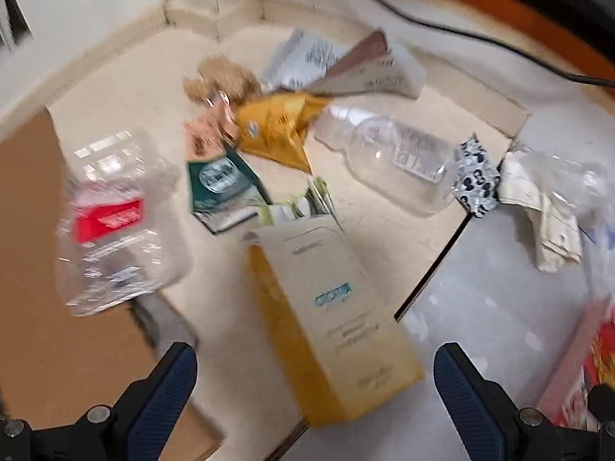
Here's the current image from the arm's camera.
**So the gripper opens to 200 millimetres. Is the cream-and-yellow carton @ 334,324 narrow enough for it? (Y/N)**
Y

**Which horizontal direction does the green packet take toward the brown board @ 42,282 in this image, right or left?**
left

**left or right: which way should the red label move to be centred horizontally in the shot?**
right

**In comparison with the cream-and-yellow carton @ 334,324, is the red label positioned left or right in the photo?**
left

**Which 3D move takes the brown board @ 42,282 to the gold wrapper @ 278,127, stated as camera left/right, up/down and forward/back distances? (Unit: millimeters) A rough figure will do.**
200 to the right, 115 up and 17 forward

